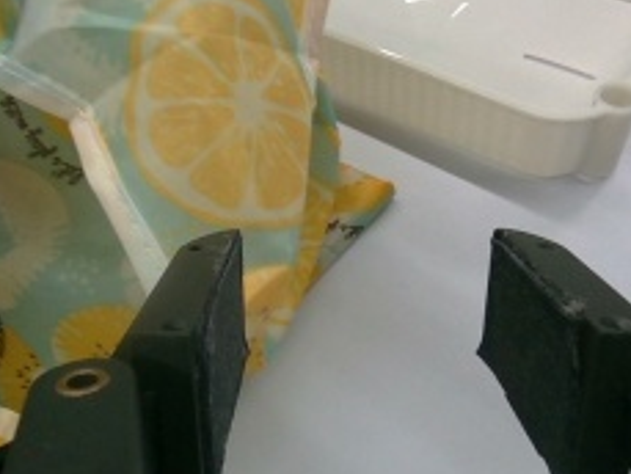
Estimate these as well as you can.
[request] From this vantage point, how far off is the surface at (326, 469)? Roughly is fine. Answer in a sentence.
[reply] The depth is 19 centimetres.
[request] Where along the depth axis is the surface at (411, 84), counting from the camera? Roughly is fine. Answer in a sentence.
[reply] The camera is 25 centimetres from the surface at (411, 84).
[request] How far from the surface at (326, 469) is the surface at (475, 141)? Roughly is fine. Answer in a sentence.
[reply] The distance is about 14 centimetres.
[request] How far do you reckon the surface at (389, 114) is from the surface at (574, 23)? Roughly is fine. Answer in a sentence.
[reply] I'd say 11 centimetres.
